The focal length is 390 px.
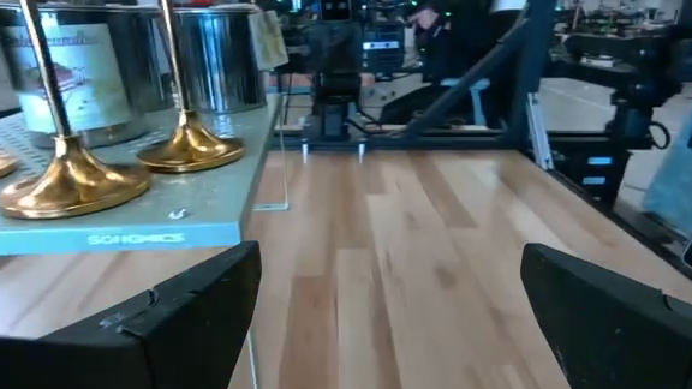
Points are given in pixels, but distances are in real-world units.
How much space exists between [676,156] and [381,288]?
286.8cm

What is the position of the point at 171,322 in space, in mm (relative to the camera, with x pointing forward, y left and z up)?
(64, 29, -21)

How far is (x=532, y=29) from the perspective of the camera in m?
0.673

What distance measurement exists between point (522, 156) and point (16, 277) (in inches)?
30.50

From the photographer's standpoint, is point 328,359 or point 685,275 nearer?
point 328,359

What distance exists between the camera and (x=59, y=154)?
0.193 metres

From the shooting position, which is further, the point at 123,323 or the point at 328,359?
the point at 328,359

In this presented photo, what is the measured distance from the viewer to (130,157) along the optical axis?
0.847 ft

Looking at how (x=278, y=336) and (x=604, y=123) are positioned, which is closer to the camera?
(x=278, y=336)

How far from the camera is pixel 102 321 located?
0.063m

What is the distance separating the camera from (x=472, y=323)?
33.4 centimetres

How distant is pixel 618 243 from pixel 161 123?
51.3cm

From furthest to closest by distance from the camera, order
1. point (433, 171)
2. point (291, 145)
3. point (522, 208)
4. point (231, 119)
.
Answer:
point (291, 145), point (433, 171), point (522, 208), point (231, 119)

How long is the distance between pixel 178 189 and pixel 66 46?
0.131m

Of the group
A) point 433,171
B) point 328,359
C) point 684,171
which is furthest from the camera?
point 684,171

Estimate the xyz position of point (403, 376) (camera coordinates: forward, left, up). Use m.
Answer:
(0.284, -0.042, -0.135)

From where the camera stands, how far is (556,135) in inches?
31.45

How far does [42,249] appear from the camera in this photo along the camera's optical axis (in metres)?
0.175

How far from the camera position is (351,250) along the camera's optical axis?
0.439 metres

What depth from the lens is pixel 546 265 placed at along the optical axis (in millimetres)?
93

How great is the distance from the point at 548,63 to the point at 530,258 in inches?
28.75

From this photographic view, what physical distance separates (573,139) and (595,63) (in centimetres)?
16.5

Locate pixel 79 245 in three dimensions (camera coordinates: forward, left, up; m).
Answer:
(0.175, 0.118, -0.023)
